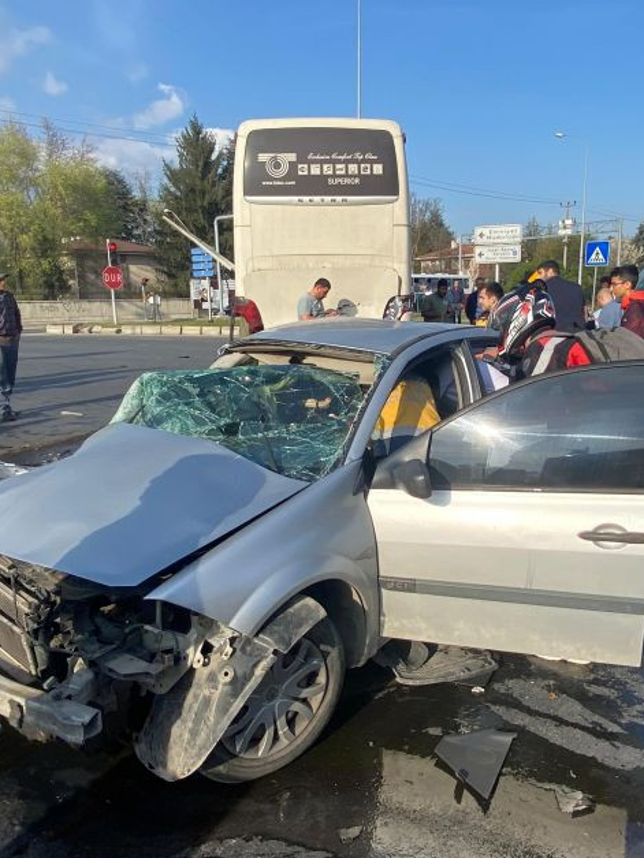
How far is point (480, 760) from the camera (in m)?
2.979
